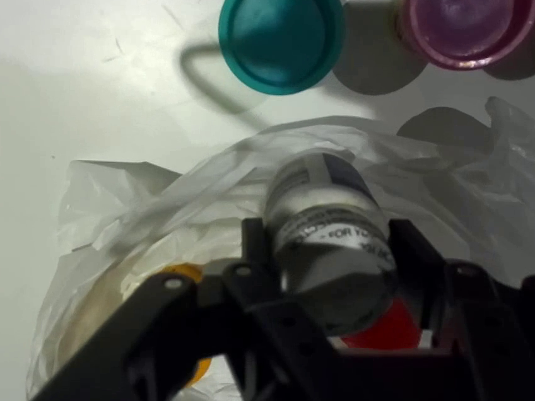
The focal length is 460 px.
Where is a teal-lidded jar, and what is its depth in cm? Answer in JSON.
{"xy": [281, 28], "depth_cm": 19.0}
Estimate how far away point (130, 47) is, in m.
0.245
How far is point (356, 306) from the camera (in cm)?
14.4
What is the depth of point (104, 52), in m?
0.246
